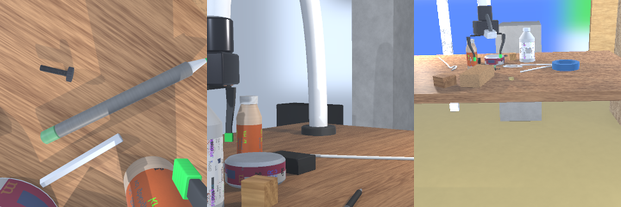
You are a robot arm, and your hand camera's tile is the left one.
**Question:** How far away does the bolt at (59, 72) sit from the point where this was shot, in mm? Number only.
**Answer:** 118

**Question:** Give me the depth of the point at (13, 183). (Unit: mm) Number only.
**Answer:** 138

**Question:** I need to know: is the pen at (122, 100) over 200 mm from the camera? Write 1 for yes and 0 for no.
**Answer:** 0

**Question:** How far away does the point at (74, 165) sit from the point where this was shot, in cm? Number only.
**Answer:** 13.6

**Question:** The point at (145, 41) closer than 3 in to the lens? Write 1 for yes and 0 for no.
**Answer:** 0

